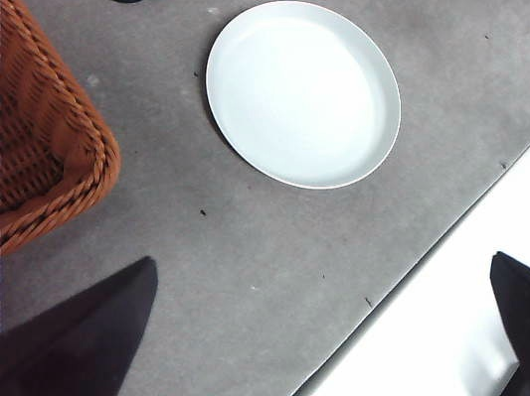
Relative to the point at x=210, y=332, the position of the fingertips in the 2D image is higher.
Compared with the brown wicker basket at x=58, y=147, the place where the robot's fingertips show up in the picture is lower.
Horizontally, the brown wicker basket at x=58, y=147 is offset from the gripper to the left.
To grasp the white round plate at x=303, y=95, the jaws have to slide left.
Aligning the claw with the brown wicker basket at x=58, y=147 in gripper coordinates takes 0.188 m left and 0.033 m down.
